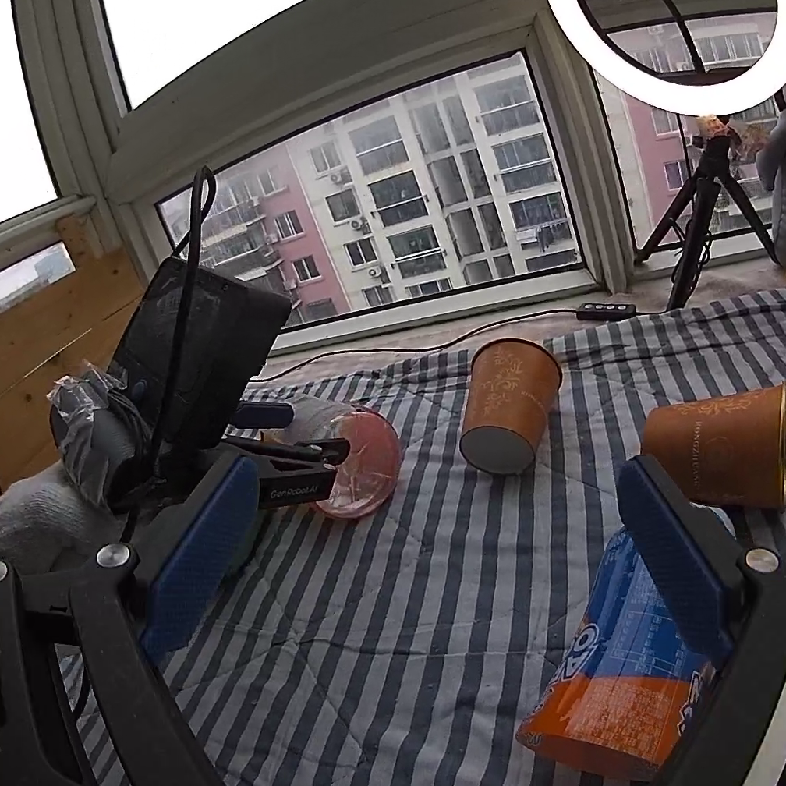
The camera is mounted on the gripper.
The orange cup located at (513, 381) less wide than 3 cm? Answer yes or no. no
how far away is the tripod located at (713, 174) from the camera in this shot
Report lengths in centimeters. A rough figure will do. 41
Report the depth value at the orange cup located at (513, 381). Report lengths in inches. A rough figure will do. 13
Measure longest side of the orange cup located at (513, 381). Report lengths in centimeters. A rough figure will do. 10
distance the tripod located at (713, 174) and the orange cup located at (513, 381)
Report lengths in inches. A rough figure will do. 12
